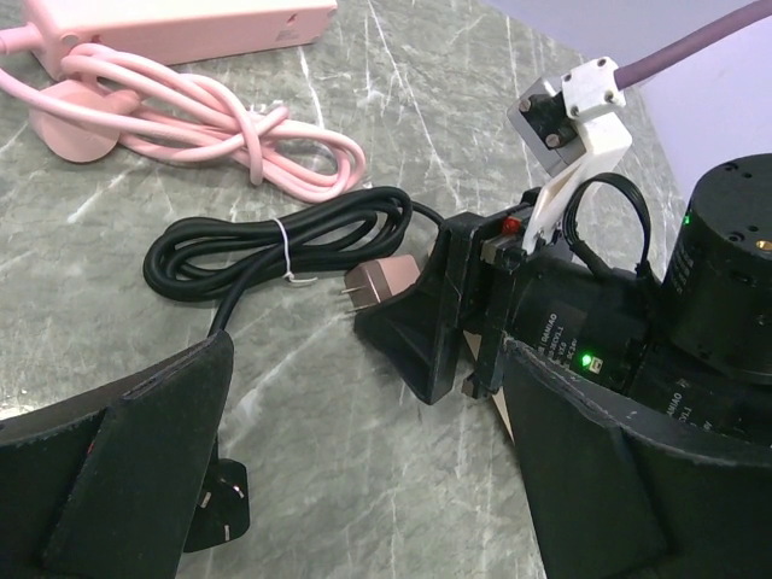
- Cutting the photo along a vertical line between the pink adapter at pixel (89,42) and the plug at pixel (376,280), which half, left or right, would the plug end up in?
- Right
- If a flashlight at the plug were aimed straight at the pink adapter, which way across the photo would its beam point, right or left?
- Left
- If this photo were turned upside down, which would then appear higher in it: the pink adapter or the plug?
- The plug
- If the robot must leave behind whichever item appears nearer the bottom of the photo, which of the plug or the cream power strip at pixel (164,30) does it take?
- The cream power strip
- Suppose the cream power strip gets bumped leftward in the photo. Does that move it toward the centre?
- No
